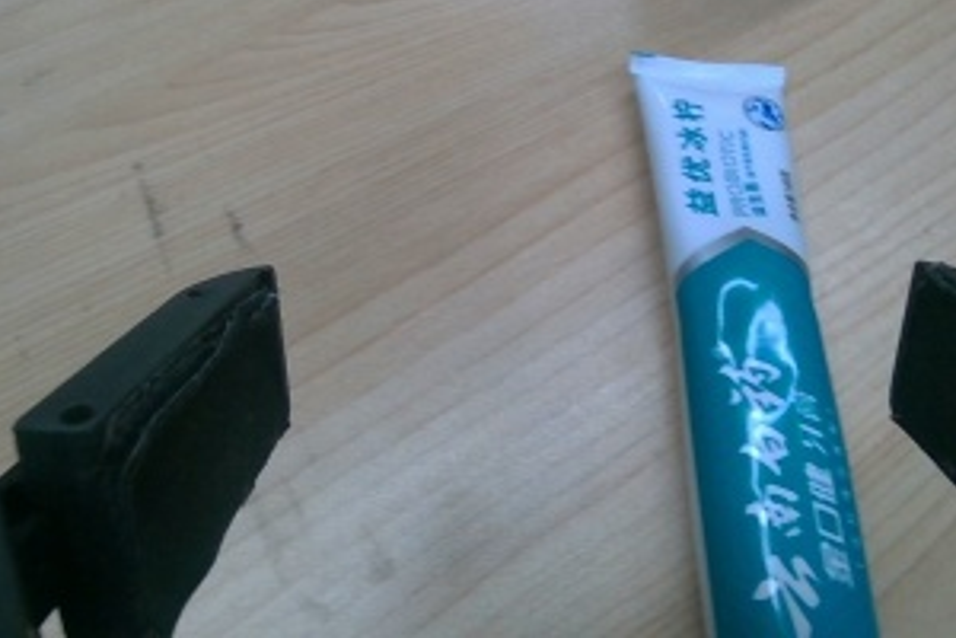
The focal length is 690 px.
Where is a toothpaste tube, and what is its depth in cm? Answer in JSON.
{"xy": [775, 531], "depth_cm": 13.0}
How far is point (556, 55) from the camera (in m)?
0.218
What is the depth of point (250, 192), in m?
0.202
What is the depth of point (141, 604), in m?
0.062
